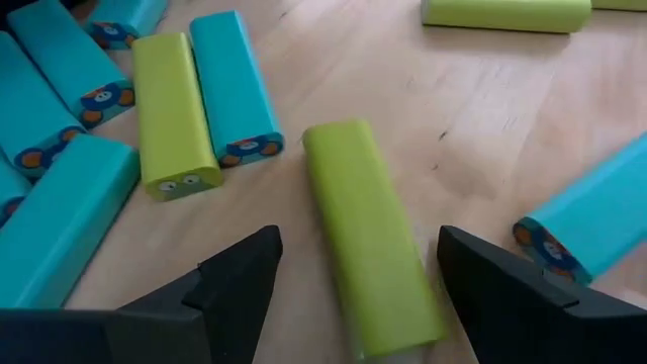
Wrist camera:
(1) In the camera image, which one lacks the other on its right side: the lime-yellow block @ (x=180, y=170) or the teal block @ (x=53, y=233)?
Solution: the lime-yellow block
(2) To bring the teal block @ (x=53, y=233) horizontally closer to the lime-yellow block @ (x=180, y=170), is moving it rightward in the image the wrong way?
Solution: no
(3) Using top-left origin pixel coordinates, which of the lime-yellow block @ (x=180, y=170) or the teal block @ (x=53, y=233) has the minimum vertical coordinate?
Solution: the lime-yellow block
